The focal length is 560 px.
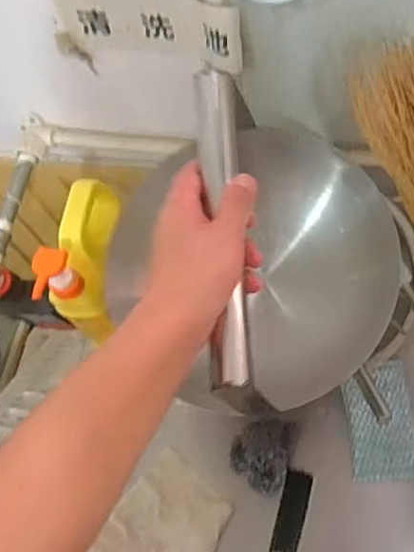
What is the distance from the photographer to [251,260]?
43.7 centimetres

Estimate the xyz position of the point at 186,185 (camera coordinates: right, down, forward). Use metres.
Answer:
(-0.011, -0.068, 0.431)

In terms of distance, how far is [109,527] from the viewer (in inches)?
27.52

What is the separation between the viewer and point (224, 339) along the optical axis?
1.354 feet

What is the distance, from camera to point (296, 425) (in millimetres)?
724

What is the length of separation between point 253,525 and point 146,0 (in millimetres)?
654

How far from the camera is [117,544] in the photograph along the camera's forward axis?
2.255 feet

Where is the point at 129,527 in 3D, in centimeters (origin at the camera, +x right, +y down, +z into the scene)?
(-8.2, 29.3, 69.7)

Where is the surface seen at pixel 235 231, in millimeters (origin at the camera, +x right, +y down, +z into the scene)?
(24, -32, 401)

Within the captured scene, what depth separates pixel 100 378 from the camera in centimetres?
33.4

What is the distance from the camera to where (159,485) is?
2.343 ft

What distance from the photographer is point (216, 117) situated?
0.454 metres

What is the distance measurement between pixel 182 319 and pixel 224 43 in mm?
375

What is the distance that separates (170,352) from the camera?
363mm
